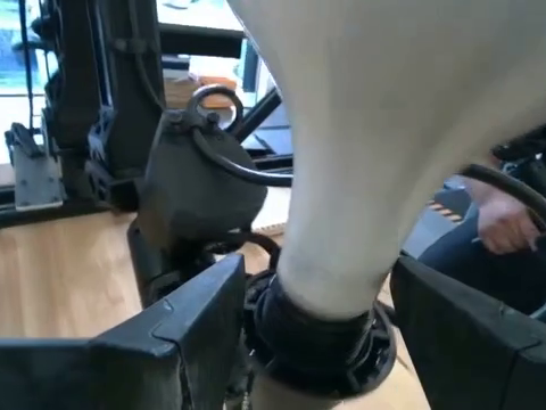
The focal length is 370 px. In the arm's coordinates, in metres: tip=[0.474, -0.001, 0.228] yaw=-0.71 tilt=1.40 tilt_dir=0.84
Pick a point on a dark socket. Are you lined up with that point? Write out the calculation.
Dark socket: at (317, 341)
Spot straight below the gripper: below the picture
Gap right in the picture: about 0.003 m
Gap up in the picture: about -0.017 m (as if seen from straight overhead; perspective puts the point's pixel above the landing spot)
Picture right, in the arm's axes = (cos(yaw), sin(yaw)) = (cos(-0.71), sin(-0.71)) = (0.758, -0.652)
Picture up, in the arm's axes = (-sin(yaw), cos(yaw)) = (0.652, 0.758)
Move = gap right * picture right + gap up * picture up = 0.003 * (0.758, -0.652) + (-0.017) * (0.652, 0.758) = (-0.009, -0.015) m
Goal = tip + move = (0.474, -0.001) + (-0.009, -0.015) = (0.465, -0.016) m
Distance to move = sqrt((-0.009)^2 + (-0.015)^2) = 0.017 m
Lined up (within 0.02 m)? 0.017 < 0.02, so yes
